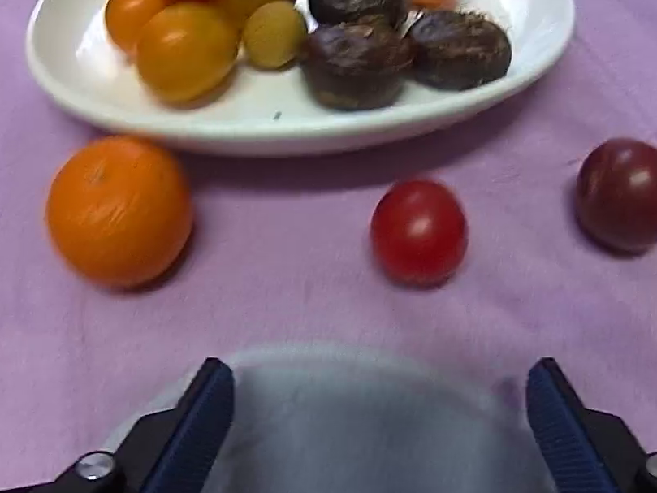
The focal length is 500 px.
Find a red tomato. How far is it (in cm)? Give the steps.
Position in the image: (419, 224)
Edge pixels: (419, 179), (419, 285)
Size in pixels = 285 − 179 = 106 px
Real size ≈ 3.0 cm
Distance = focal length × real size / size in pixels = 500 × 3.0 / 106 = 14.2 cm
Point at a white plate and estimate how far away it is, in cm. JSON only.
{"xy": [67, 11], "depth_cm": 19.1}
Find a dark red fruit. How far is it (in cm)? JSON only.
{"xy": [627, 188], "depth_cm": 14.2}
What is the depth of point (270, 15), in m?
0.18
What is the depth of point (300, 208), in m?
0.16
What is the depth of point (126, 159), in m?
0.13
